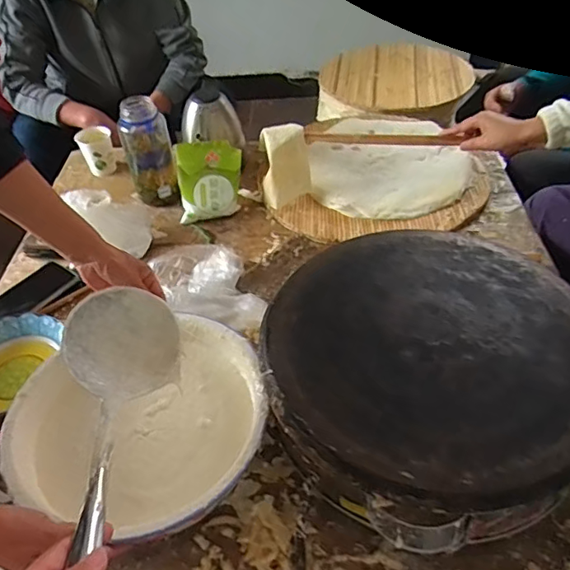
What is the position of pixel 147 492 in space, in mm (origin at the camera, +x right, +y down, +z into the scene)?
(-146, 219, 563)

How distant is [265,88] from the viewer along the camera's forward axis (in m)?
2.331

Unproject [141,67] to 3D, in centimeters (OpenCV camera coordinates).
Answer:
(-36.7, -55.4, 135.8)

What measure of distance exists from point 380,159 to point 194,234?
0.402 metres

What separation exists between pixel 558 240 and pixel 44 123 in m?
1.172

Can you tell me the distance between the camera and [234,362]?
0.675 m

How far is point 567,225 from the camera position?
889 mm

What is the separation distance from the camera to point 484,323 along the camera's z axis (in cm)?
58.4

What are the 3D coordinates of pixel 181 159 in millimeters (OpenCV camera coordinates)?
(-180, -219, 928)

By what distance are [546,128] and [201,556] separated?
0.770 metres

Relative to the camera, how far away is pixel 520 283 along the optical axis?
627 millimetres

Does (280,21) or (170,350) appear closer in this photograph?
(170,350)

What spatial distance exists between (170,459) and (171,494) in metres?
0.042

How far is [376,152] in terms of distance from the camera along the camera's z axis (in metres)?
1.088

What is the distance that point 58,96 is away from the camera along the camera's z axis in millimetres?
1283

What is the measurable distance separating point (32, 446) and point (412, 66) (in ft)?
4.037

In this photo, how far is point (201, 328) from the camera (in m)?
0.702

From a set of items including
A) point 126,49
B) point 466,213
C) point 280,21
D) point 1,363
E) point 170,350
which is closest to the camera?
point 170,350

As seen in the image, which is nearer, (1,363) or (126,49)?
(1,363)

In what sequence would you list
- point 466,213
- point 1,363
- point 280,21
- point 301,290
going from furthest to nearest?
point 280,21
point 466,213
point 1,363
point 301,290

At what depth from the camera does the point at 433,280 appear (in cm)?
63.7

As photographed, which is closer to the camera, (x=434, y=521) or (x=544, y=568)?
(x=434, y=521)

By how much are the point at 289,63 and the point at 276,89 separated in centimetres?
12.1
